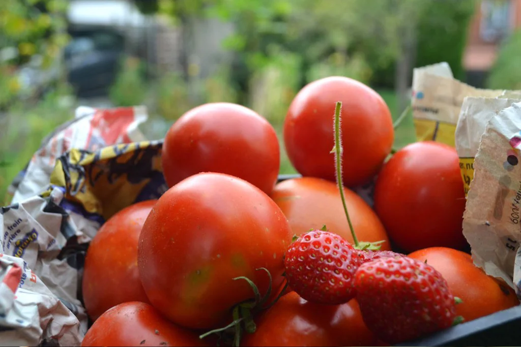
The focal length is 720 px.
### How far from the camera would you say the red strawberry at [322, 267] is (metres)?
0.275 m

### Which one is more distant from the lens: the point at [381, 147] or the point at [182, 253]?
the point at [381, 147]

### Any idea how far the red strawberry at [322, 267] is from the ripe red tomato at [211, 247] (metres)?
0.044 m

### What is the direct line distance between the strawberry at [403, 298] and the point at [381, 147] (metres)?
0.145 m

### What's the distance from my viewpoint to the ripe red tomato at [211, 247] (metres)?
0.280 m

### the camera and the strawberry at [403, 298] less than 0.2 m apart?
no

